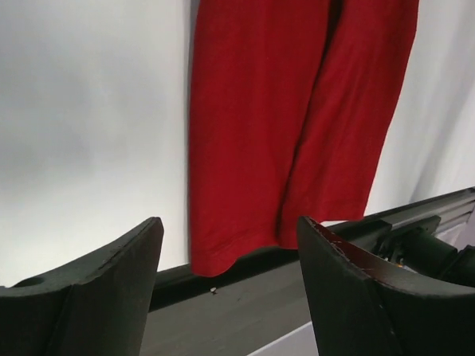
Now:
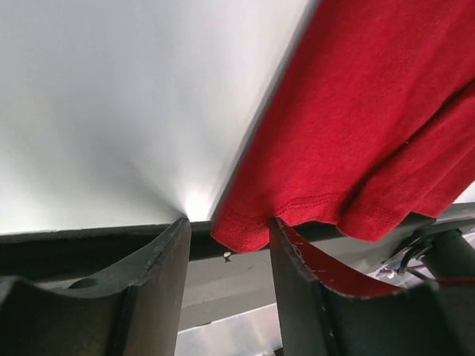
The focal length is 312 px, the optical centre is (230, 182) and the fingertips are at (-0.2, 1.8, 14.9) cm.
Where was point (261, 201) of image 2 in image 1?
[209, 238]
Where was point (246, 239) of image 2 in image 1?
[211, 266]
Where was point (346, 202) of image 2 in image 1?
[275, 227]
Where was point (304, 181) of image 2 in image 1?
[236, 220]
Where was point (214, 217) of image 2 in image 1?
[189, 260]
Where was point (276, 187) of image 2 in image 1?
[216, 227]
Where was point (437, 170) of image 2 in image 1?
[320, 187]
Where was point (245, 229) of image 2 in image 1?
[207, 259]
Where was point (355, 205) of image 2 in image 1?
[284, 226]
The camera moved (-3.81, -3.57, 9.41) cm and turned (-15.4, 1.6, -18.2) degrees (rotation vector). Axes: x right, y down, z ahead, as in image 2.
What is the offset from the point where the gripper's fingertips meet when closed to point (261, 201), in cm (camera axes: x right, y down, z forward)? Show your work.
In image 1: (209, 238)
Lens distortion: small
Without the rotation = (209, 238) rotated by (15.4, -1.6, 18.2) degrees = (197, 144)
Parallax in x = 197 - 261 = -64 px
Pixels from centre = 197 - 230 = -33 px
Depth = (focal length * move right - pixels from centre * move ahead) / parallax = (312 * (-3.81) - (-33) * 9.41) / (-64) = (-1188.72 - (-310.53)) / (-64) = -878.19 / (-64) = 13.7 cm
Right of the camera = (x - centre x) * depth / focal length = (261 - 230) * 13.7 / 312 = 1.4 cm
Down from the camera = (y - centre y) * depth / focal length = (201 - 182) * 13.7 / 312 = 0.8 cm
Offset = (right, down, depth) - fingertips = (1.4, 0.8, 13.7) - (-0.2, 1.8, 14.9) = (1.6, -1.0, -1.2) cm
Between the fingers? maybe
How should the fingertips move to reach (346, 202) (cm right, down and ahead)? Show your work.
In image 1: (275, 227)
Lens distortion: small
Without the rotation = (275, 227) rotated by (15.4, -1.6, 18.2) degrees = (263, 154)
Parallax in x = 263 - 346 = -83 px
Pixels from centre = 263 - 230 = 33 px
Depth = (focal length * move right - pixels from centre * move ahead) / parallax = (312 * (-3.81) - 33 * 9.41) / (-83) = (-1188.72 - 310.53) / (-83) = -1499.25 / (-83) = 18.1 cm
Right of the camera = (x - centre x) * depth / focal length = (346 - 230) * 18.1 / 312 = 6.7 cm
Down from the camera = (y - centre y) * depth / focal length = (202 - 182) * 18.1 / 312 = 1.2 cm
Offset = (right, down, depth) - fingertips = (6.7, 1.2, 18.1) - (-0.2, 1.8, 14.9) = (6.9, -0.6, 3.2) cm
Between the fingers? no
